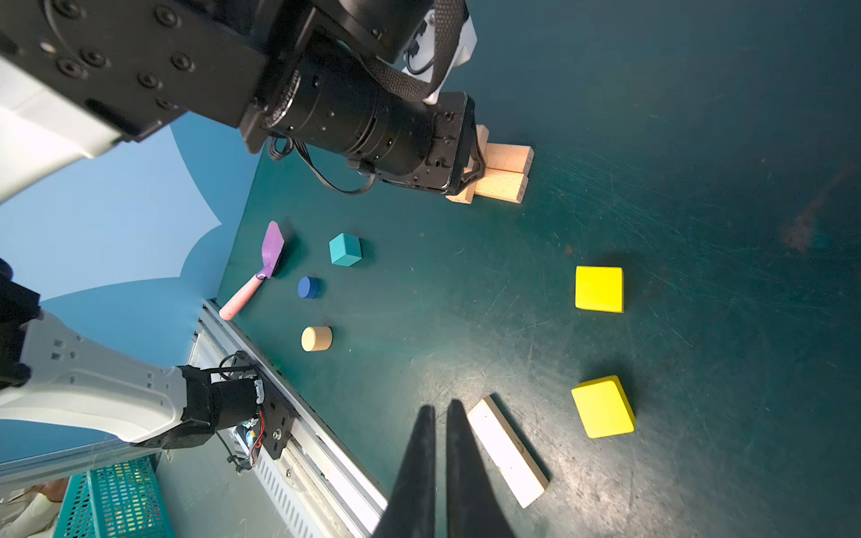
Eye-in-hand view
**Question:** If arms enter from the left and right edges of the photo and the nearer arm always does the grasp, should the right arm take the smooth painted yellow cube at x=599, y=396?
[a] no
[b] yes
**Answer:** b

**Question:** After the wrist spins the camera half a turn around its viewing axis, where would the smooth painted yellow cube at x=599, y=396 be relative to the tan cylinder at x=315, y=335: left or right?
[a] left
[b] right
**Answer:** a

